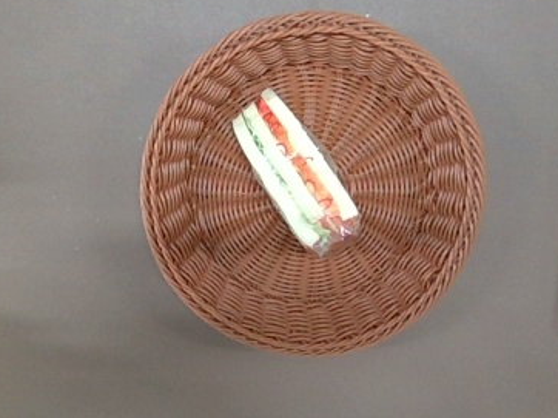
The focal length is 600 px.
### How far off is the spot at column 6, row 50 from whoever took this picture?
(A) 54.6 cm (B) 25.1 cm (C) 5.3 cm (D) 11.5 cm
A

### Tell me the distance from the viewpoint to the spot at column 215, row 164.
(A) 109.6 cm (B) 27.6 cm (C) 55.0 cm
C

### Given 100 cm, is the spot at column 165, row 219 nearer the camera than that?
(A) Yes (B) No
A

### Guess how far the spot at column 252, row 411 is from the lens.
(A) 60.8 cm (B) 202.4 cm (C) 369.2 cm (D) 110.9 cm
A

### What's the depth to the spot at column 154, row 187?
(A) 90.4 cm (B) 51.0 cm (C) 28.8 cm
B

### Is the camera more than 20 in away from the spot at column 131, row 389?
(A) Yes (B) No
A

